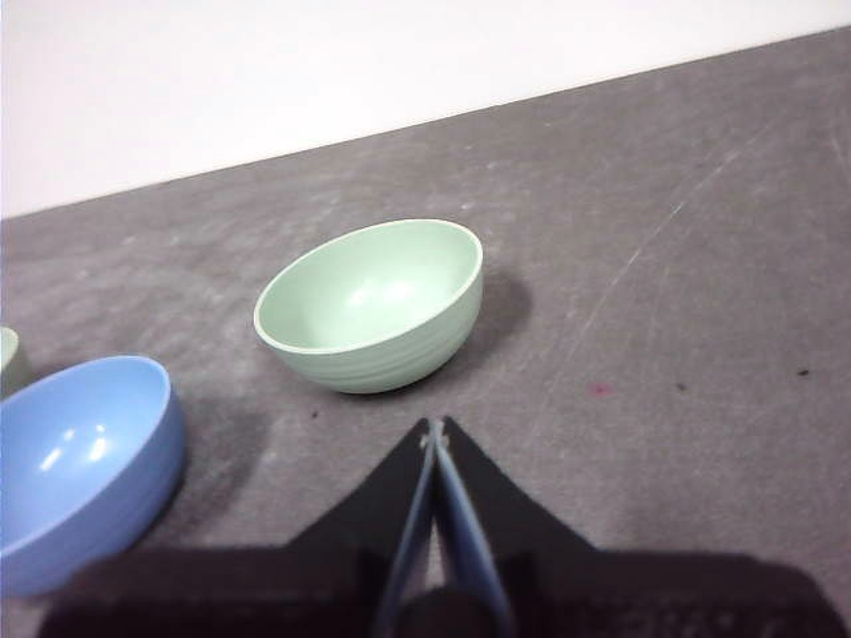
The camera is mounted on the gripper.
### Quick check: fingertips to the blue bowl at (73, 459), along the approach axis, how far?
Roughly 7 inches ahead of the tips.

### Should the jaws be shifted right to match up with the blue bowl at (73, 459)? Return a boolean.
false

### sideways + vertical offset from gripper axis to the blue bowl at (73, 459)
You'd move 8 inches to the left and 5 inches down.

